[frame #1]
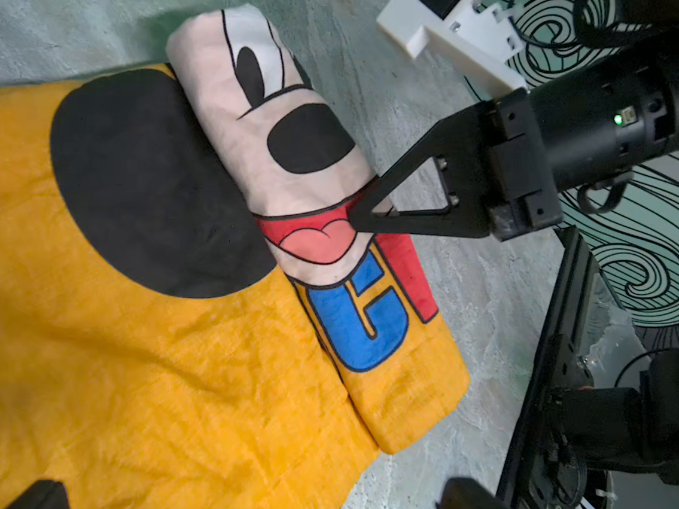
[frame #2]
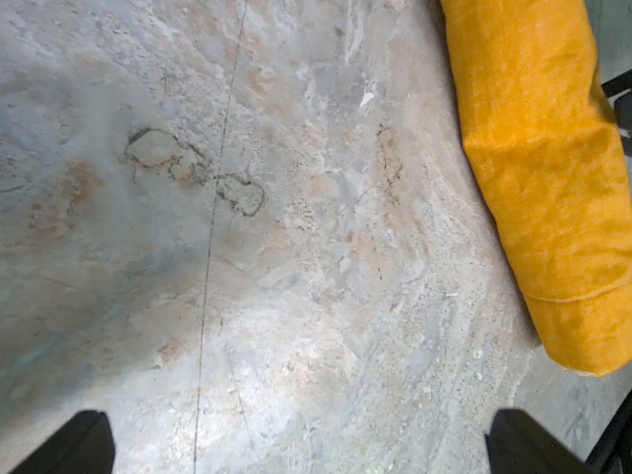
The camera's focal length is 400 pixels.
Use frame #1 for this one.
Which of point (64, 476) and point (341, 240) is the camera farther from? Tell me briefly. Point (341, 240), I'd say.
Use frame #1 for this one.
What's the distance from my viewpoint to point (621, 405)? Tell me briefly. Somewhere near 40.7 centimeters.
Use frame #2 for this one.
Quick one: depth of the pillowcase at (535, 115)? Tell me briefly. Close to 21.4 centimeters.
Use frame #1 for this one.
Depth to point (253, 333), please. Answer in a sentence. Point (253, 333) sits about 23.3 centimeters away.
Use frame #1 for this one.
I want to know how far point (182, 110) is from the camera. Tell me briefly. Somewhere near 24.3 centimeters.
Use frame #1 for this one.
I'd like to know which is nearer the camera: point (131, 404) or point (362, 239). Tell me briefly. point (131, 404)
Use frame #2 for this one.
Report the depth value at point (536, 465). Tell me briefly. Around 8.3 centimeters.
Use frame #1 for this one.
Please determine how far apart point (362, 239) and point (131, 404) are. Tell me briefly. Best guess: 16.6 centimeters.
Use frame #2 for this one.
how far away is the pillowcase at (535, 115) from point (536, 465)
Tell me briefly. Estimated: 18.1 centimeters.
